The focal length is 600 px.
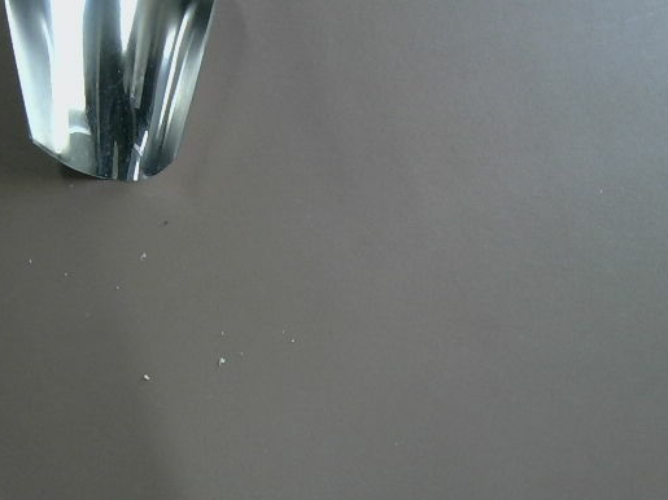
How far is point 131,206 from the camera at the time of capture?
30.1 centimetres

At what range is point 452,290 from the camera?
322 millimetres

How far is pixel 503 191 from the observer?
32.4cm

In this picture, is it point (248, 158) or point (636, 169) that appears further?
point (636, 169)

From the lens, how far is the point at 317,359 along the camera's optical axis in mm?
314

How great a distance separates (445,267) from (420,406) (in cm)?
7.5

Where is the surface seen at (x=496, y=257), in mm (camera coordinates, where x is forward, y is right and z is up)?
(324, 86, -4)

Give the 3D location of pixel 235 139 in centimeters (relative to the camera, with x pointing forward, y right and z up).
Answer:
(30.7, -5.1, 5.7)

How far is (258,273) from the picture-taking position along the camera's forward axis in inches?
12.20

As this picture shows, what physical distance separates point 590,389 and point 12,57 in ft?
1.142

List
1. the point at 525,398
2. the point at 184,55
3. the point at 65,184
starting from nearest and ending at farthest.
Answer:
the point at 184,55
the point at 65,184
the point at 525,398

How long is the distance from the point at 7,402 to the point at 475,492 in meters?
0.250

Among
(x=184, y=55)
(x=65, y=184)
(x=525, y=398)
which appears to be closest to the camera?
(x=184, y=55)

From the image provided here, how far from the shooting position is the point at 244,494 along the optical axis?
1.022 feet

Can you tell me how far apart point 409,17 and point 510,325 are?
0.562 ft

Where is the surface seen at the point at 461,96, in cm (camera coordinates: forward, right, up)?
(32.0, 6.7, 8.1)

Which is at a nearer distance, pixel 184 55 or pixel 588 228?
pixel 184 55

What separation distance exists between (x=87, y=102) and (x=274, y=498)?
0.220 metres

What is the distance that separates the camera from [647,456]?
33.7cm

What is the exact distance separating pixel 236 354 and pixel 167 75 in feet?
0.466

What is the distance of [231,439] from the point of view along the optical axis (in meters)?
0.310

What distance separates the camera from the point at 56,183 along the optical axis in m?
0.297

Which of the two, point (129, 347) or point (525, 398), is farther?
point (525, 398)
